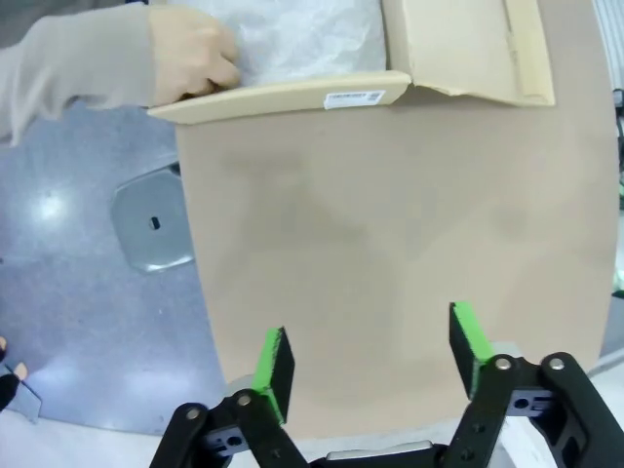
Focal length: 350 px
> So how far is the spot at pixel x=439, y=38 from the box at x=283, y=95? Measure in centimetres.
around 14.1 cm
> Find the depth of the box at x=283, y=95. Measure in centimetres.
around 26.7 cm
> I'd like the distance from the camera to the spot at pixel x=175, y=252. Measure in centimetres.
around 90.7 cm
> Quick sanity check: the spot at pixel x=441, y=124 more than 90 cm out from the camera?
no
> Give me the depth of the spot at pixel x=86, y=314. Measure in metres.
around 1.405 m
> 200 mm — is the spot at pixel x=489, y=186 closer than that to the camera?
no
